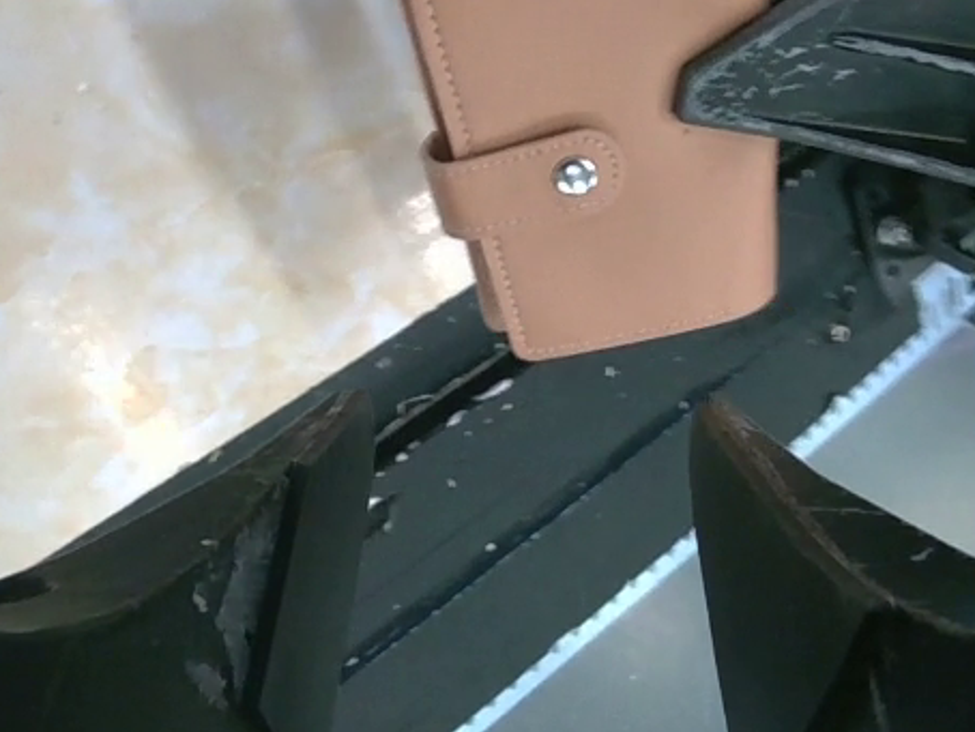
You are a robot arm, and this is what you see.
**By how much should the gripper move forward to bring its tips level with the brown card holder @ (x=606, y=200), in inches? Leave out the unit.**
3.2

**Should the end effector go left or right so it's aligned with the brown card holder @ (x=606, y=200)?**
right

